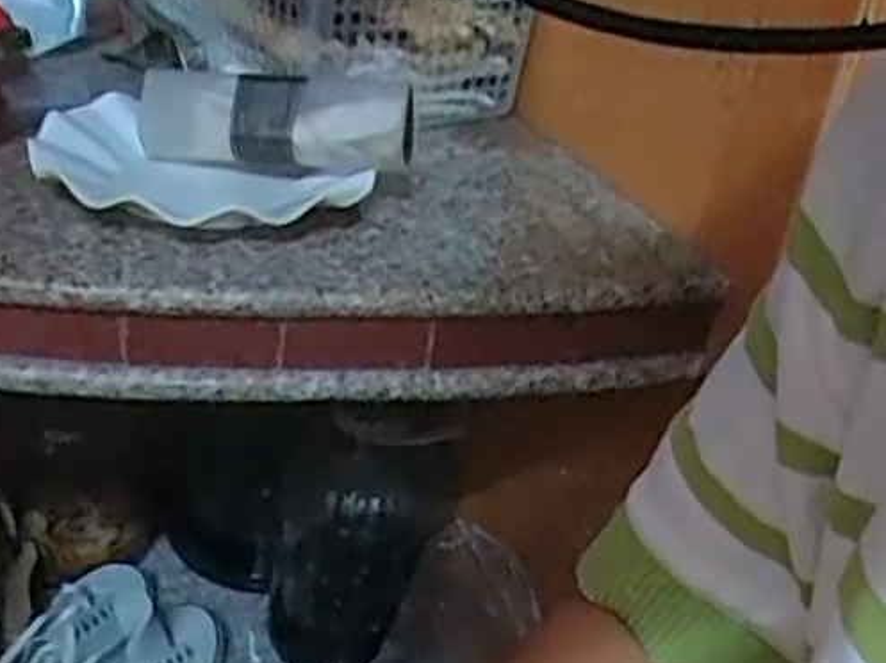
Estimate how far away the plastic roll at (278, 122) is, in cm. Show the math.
Endpoints: (139, 121), (413, 128)
Actual size ~ 15.1 cm
Size in pixels = sqrt((413 - 139)**2 + (128 - 121)**2) = 274 px
Focal length ~ 1110 px
Depth = focal length * actual size / size in pixels = 1110 * 15.1 / 274 = 61.2 cm
